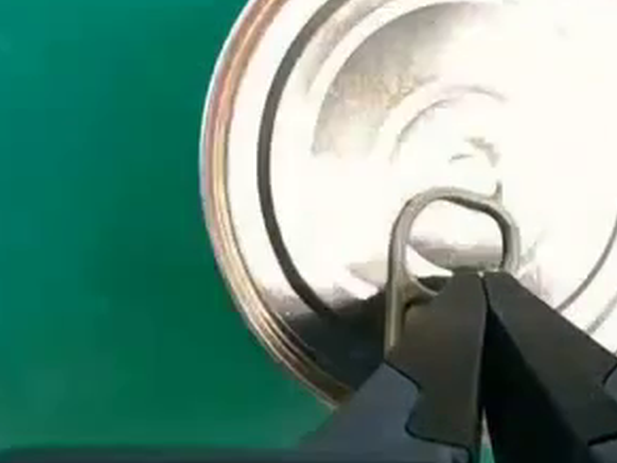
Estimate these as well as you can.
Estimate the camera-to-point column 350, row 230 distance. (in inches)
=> 4.4
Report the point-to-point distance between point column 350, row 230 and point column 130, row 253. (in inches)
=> 1.5
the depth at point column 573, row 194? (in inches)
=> 4.4
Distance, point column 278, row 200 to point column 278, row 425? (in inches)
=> 1.7
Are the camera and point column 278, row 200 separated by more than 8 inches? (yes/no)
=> No.
